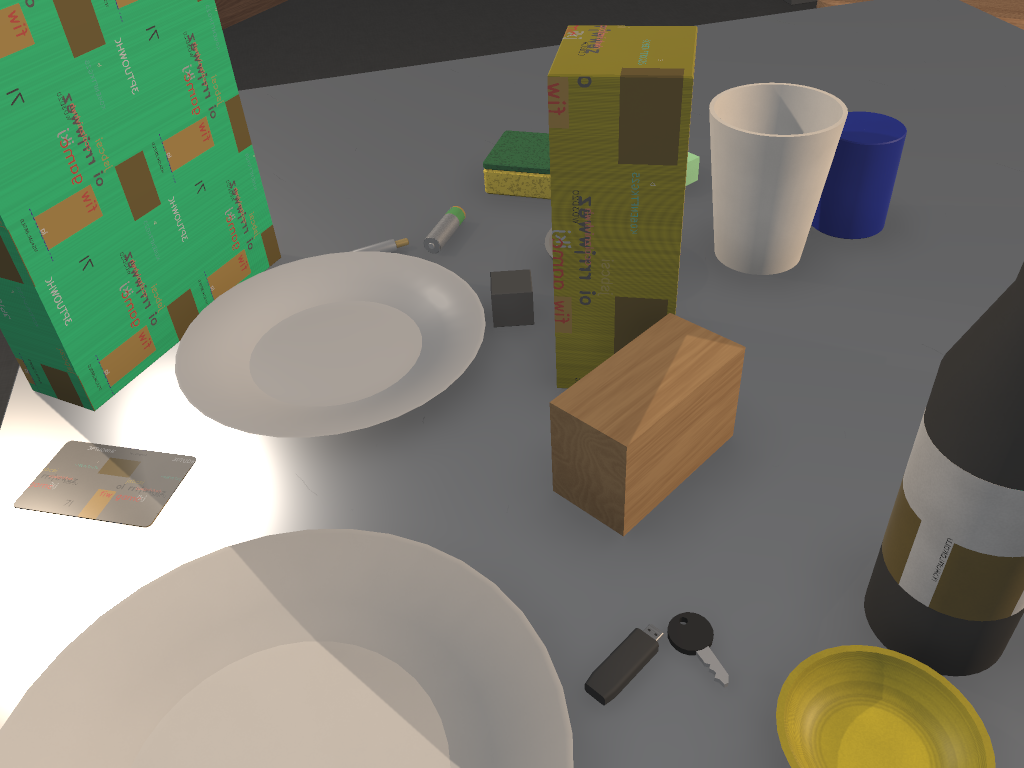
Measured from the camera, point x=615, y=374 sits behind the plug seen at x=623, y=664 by 2.6 inches.
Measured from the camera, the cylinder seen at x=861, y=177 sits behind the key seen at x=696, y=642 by 8.9 inches.
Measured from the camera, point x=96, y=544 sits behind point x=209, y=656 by 2.5 inches.
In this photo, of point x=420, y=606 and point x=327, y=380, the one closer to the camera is point x=420, y=606.
